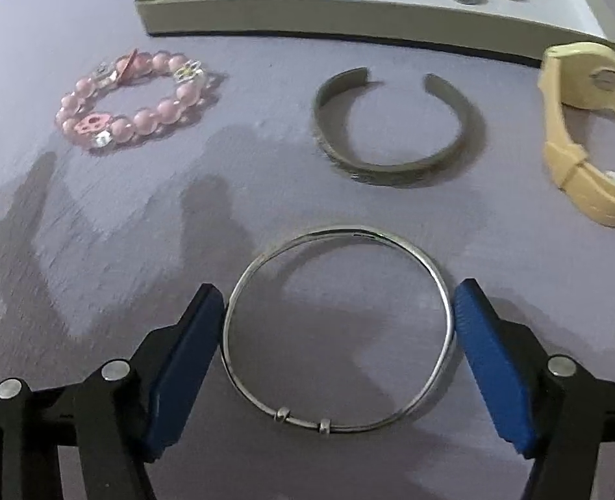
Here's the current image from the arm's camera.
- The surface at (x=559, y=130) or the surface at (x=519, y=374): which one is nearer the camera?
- the surface at (x=519, y=374)
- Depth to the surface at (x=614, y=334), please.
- 11.0 cm
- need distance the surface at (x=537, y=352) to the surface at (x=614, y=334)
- 7.2 cm
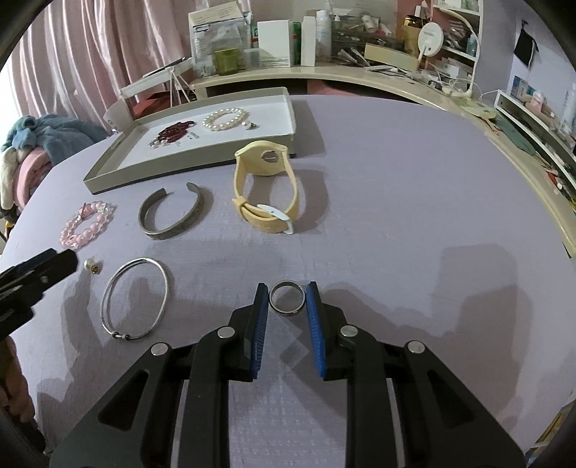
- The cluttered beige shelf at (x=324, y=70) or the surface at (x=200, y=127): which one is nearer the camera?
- the surface at (x=200, y=127)
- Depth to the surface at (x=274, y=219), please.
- 15.1 cm
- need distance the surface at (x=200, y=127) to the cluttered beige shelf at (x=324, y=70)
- 53.1 cm
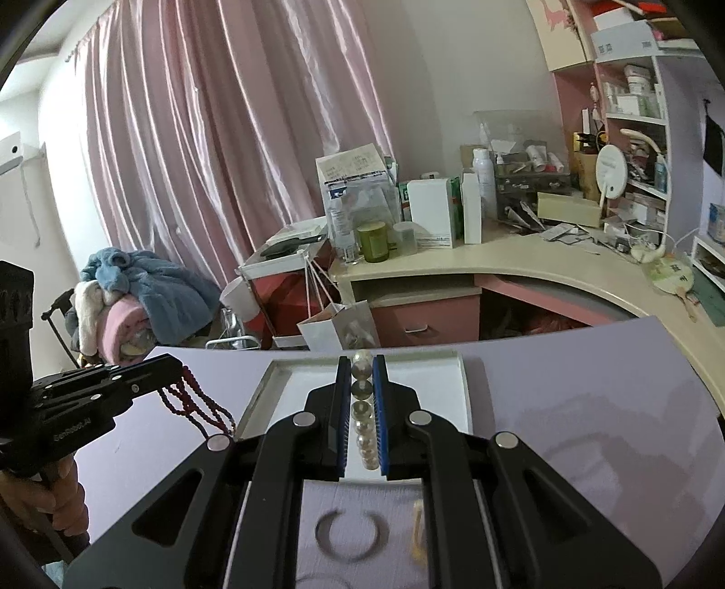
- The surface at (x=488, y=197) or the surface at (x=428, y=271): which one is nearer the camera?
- the surface at (x=428, y=271)
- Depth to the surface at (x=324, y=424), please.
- 7.8 cm
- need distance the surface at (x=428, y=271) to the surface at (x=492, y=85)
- 77.0 cm
